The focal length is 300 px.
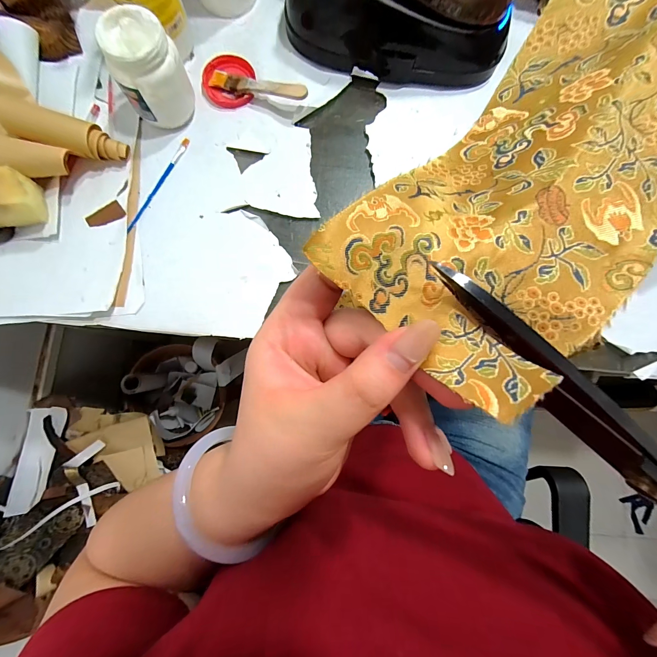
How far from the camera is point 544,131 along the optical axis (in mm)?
135

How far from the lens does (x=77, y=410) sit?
665 mm

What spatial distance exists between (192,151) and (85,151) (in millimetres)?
119

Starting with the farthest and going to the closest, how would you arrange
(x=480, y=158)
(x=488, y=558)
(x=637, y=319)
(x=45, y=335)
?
(x=45, y=335) → (x=637, y=319) → (x=488, y=558) → (x=480, y=158)

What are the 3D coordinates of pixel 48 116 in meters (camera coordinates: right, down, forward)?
(-0.321, -0.242, 0.348)

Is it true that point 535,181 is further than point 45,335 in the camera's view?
No

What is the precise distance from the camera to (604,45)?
0.147 m

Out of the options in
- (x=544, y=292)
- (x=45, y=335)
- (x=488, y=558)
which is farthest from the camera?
(x=45, y=335)

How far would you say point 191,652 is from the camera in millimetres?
150

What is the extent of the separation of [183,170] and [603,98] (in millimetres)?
419

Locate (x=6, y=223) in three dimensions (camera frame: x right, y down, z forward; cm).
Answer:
(-36.9, -12.0, 34.8)

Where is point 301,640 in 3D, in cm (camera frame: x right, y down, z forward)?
(-1.2, 14.6, 14.2)

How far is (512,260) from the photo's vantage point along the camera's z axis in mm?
112

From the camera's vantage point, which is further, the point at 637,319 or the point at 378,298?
the point at 637,319

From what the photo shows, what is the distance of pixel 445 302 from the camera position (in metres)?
0.112

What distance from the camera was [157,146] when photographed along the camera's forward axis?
0.394 meters

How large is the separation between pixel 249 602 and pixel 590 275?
221mm

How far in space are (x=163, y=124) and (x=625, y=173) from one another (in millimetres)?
465

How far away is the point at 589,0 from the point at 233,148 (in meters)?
0.369

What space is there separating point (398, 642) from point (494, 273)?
0.173m

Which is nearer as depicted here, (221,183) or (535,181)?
(535,181)

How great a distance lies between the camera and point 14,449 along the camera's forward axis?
2.010 feet

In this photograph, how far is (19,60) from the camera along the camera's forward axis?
1.229 feet
